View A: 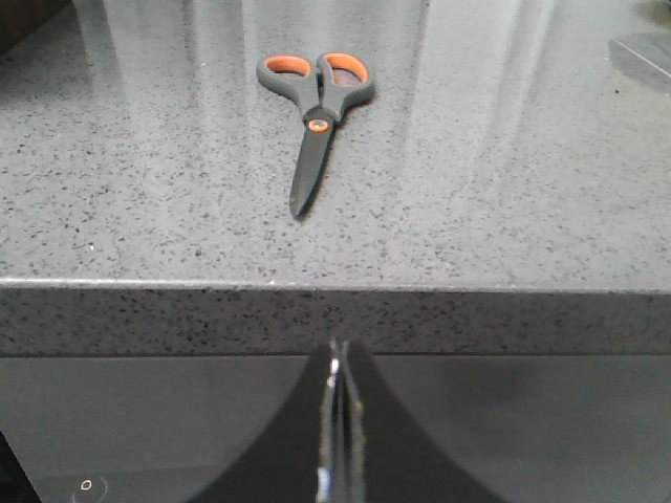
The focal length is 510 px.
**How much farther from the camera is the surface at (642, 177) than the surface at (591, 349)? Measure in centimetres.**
Compared with the surface at (591, 349), the surface at (642, 177) is farther from the lens by 5.8 cm.

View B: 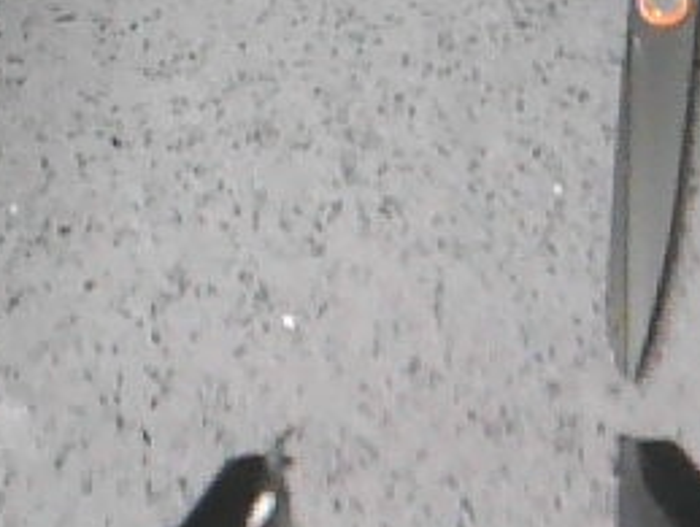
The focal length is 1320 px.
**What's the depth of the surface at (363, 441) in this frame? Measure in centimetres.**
Measured from the camera, the surface at (363, 441) is 24.3 cm away.

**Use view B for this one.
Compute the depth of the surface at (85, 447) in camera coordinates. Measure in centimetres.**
The surface at (85, 447) lies at roughly 25.1 cm from the camera.

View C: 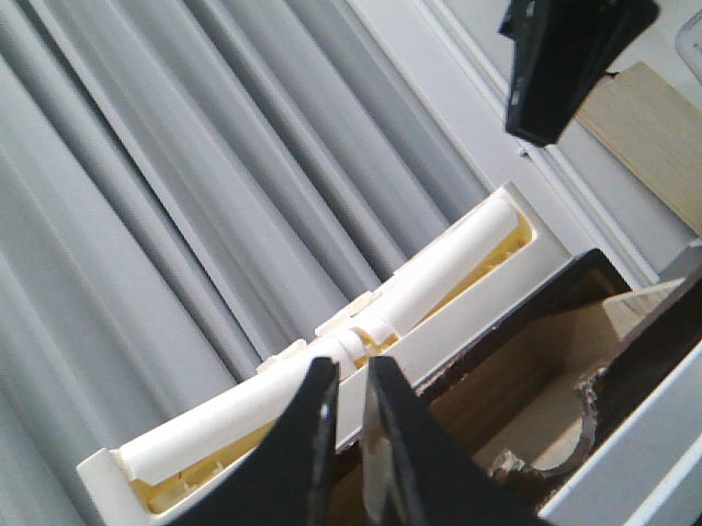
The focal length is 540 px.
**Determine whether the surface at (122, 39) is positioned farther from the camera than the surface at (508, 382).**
yes

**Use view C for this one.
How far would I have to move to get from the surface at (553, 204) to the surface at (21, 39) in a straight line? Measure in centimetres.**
A string stretched from the surface at (553, 204) to the surface at (21, 39) would measure 98.1 cm.

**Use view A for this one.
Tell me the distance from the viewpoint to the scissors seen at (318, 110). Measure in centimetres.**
Along the camera's viewing axis, the scissors seen at (318, 110) is 30.3 cm out.

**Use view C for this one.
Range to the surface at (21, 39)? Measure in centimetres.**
Looking through the camera, the surface at (21, 39) is about 86.7 cm away.

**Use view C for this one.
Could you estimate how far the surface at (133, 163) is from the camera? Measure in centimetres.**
The surface at (133, 163) has a depth from the camera of 87.0 cm.

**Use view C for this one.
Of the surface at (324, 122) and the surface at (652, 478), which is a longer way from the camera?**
Between the surface at (324, 122) and the surface at (652, 478), the more distant from the lens is the surface at (324, 122).

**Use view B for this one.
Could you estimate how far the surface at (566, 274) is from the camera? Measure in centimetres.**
In camera coordinates, the surface at (566, 274) has a depth of 25.2 cm.

